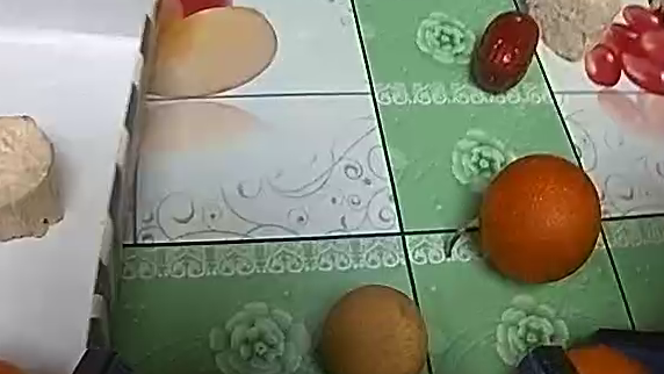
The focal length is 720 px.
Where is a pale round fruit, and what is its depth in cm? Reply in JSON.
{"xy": [373, 340], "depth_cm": 14.8}
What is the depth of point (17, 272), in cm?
16.0
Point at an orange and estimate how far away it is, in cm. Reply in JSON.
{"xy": [541, 209], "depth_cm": 16.1}
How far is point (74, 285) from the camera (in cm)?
16.2
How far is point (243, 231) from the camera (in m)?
0.180
